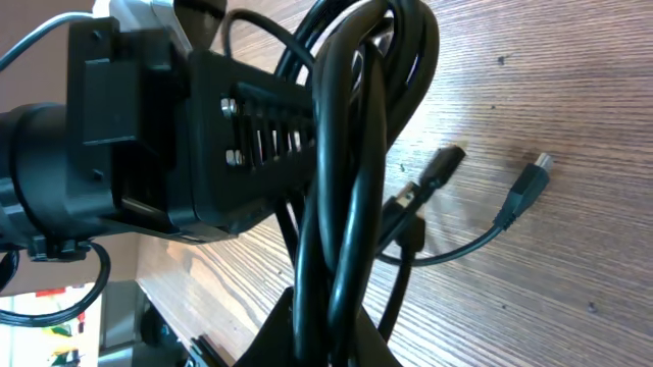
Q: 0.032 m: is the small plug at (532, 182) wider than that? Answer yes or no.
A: No
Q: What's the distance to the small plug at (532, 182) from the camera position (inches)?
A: ~8 in
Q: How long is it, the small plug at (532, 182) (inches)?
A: ~2 in
